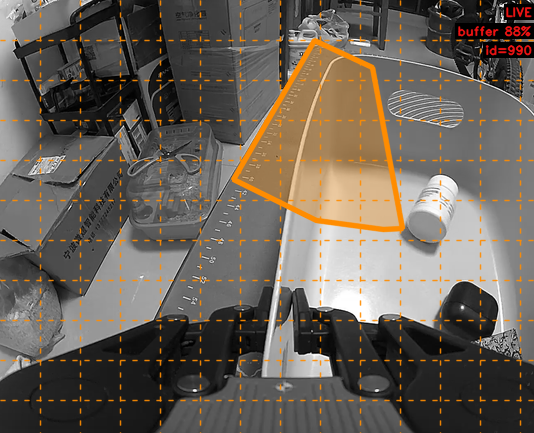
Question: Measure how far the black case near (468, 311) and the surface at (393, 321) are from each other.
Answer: About 153 mm.

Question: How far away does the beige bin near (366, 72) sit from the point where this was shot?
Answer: About 247 mm.

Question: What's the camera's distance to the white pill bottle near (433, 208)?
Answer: About 227 mm.

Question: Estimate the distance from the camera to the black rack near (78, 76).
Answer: About 756 mm.

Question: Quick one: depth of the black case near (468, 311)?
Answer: About 184 mm.

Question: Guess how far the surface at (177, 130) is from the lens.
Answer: About 870 mm.

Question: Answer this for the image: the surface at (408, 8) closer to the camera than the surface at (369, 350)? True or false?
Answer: False.

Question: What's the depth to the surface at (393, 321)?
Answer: About 85 mm.

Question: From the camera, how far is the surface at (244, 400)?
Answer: About 54 mm.

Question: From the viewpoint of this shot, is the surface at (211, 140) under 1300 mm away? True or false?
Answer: True.

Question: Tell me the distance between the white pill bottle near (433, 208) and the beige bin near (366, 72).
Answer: About 134 mm.

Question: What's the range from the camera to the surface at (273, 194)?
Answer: About 294 mm.

